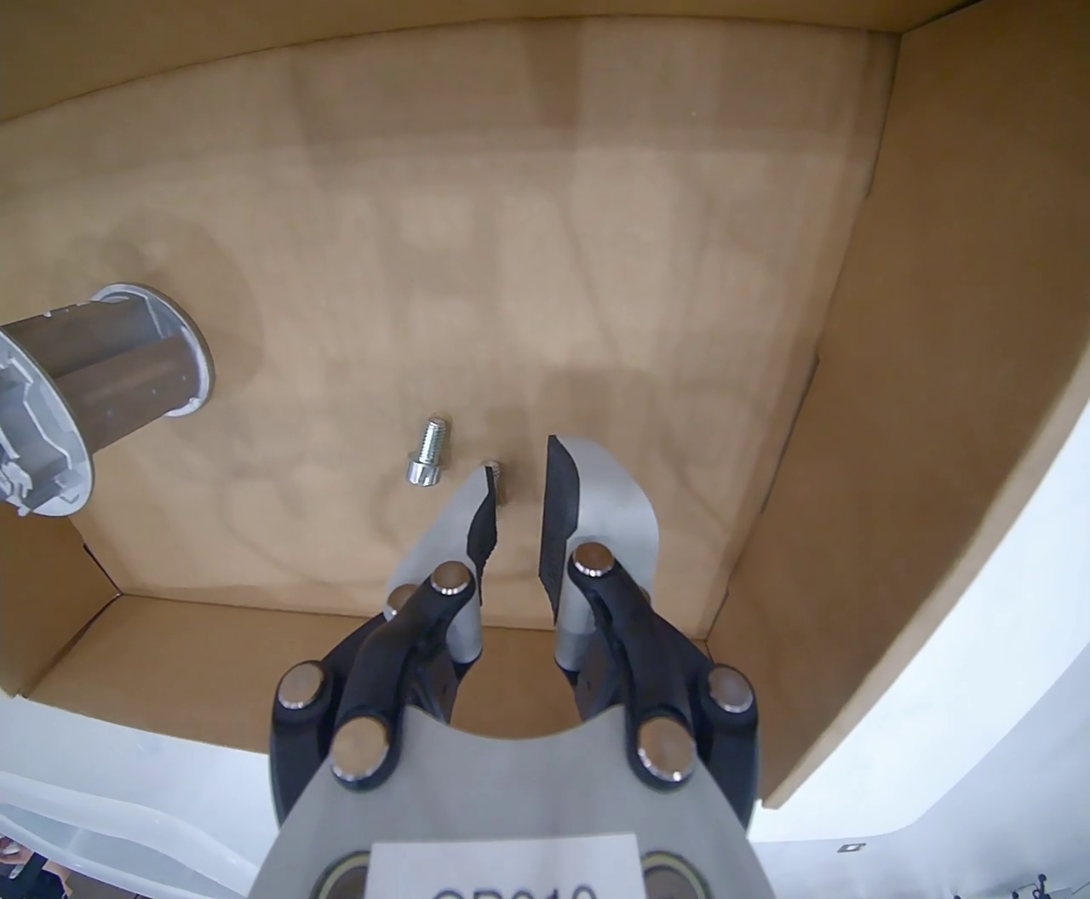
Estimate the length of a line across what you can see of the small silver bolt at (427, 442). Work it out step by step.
True size ≈ 2.4 cm
Edges: (421, 486), (432, 417)
Apparent size = √((432 - 421)² + (486 - 417)²) = 70 px
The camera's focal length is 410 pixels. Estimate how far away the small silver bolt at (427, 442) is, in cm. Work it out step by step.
Distance = focal length × true size / apparent size = 410 × 2.4 / 70 = 14.1 cm
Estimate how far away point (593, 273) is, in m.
0.118
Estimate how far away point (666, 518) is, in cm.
15.9
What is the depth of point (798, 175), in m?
0.100
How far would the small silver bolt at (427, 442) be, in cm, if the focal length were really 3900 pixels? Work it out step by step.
Distance = focal length × true size / apparent size = 3900 × 2.4 / 70 = 133.7 cm
